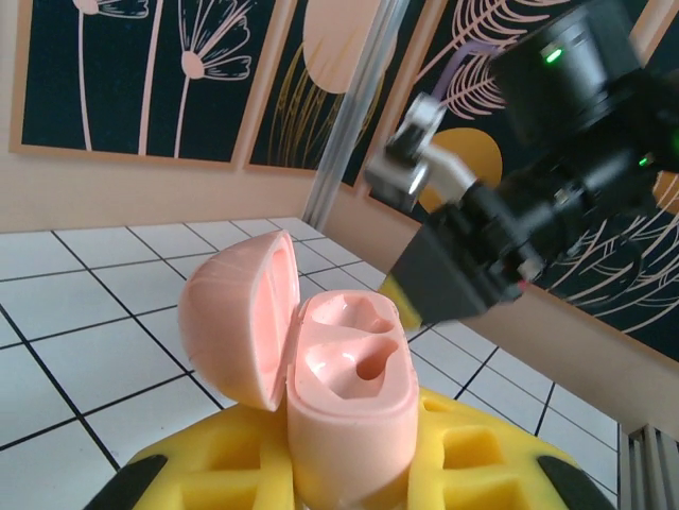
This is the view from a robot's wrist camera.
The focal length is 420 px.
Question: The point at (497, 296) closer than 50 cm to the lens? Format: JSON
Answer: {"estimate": true}

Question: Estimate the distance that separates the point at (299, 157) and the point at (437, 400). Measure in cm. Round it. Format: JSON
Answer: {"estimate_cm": 82}

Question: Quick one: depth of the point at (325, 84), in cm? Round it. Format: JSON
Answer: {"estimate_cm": 81}

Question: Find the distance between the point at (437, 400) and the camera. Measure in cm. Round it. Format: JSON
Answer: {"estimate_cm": 8}

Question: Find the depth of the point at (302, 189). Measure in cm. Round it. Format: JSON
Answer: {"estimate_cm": 92}

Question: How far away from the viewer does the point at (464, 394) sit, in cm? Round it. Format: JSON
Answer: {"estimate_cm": 55}

